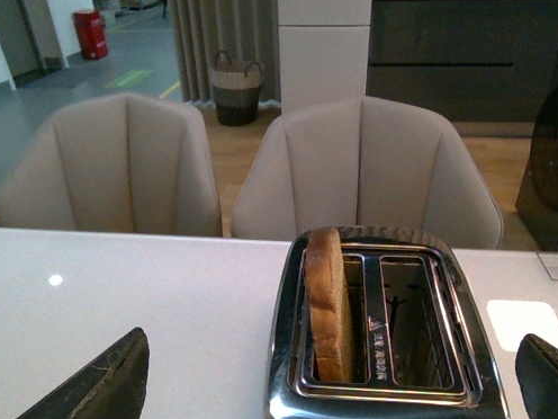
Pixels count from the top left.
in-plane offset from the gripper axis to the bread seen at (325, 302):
right by 0.012 metres; down by 0.115 metres
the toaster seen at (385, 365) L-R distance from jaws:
right by 0.052 metres
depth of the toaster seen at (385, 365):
0.297 metres
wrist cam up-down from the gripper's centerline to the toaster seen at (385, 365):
down by 0.147 metres
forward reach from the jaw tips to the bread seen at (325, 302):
0.167 metres
